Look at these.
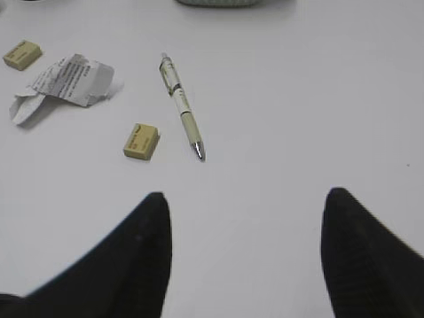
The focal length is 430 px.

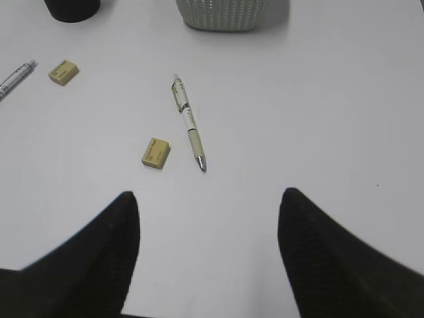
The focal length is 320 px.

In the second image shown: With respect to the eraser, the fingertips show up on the right side of the frame.
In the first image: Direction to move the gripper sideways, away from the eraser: right.
